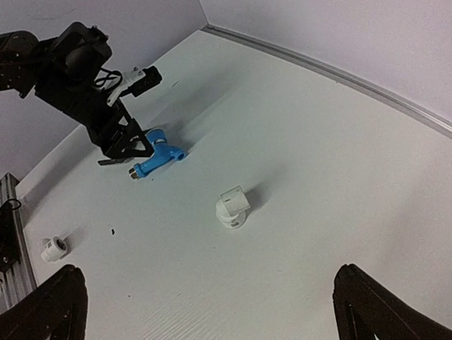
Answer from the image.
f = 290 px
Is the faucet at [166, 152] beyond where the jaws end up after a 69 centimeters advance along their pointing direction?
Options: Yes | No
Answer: No
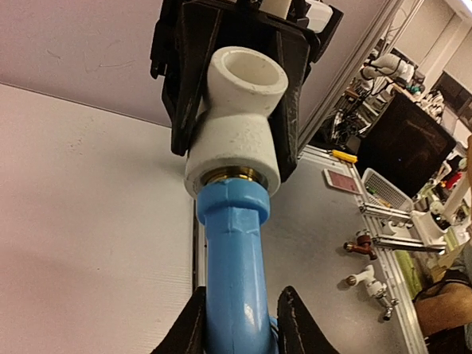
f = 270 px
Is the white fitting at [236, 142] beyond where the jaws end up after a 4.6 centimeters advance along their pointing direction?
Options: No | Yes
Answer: No
